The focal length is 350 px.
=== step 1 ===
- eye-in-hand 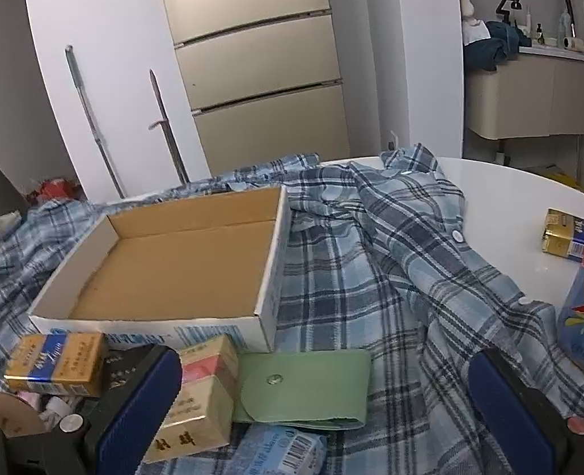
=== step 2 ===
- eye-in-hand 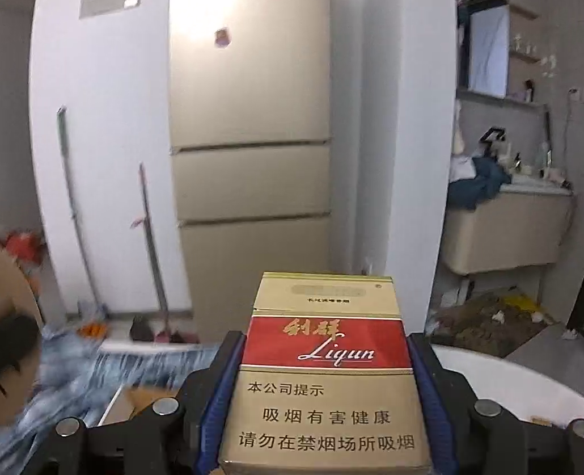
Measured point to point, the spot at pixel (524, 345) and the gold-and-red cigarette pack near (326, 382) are 1897mm apart.
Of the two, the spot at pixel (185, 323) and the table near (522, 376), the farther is the spot at pixel (185, 323).
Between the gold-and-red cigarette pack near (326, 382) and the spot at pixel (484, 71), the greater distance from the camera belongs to the spot at pixel (484, 71).
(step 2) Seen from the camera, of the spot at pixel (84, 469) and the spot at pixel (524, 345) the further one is the spot at pixel (524, 345).
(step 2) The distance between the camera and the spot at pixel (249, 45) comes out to 956mm.
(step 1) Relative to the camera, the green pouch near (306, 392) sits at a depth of 185mm.
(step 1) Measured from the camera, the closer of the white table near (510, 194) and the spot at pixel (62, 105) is the white table near (510, 194).
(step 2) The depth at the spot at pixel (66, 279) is 1672mm.
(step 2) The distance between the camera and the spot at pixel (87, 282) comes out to 1690mm.
